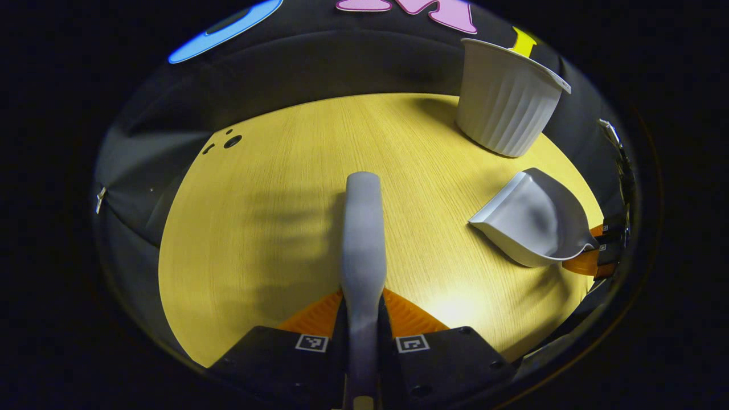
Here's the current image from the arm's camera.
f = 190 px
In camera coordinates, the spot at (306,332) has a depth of 7.7 cm.
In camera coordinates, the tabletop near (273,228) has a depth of 20.8 cm.
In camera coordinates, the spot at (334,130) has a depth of 31.3 cm.
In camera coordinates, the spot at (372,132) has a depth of 30.3 cm.
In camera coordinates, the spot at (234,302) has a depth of 15.0 cm.
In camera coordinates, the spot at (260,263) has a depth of 18.1 cm.
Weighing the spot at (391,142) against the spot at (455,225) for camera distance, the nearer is the spot at (455,225).
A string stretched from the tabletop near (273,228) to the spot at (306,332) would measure 16.1 cm.
